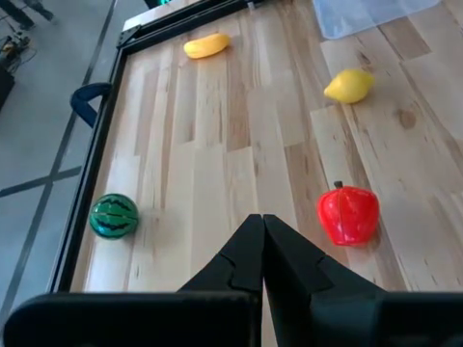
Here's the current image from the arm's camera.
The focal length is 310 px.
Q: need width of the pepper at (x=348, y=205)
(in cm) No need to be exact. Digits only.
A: 6
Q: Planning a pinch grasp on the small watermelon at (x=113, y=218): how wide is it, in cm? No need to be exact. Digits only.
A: 6
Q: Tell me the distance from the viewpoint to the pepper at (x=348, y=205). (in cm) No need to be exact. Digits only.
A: 30
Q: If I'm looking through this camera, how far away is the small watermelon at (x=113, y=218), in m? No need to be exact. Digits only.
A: 0.40
